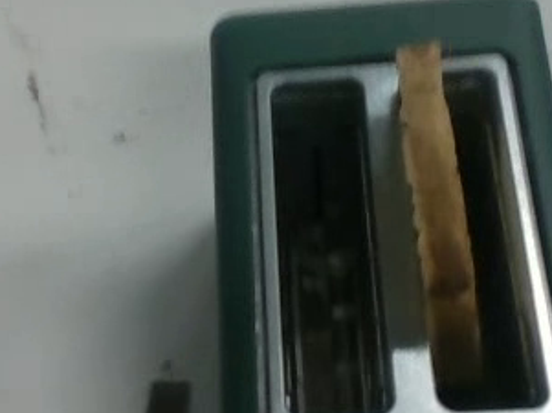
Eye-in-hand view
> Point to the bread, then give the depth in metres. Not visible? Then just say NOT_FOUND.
(x=442, y=232), 0.331 meters
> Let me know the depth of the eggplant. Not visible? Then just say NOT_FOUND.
NOT_FOUND
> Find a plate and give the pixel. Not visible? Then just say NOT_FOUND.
NOT_FOUND
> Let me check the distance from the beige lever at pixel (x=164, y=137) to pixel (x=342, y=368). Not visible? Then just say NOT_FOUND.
NOT_FOUND
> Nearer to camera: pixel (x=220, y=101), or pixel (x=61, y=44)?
Pixel (x=220, y=101)
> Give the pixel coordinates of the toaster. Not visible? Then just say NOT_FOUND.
(x=241, y=232)
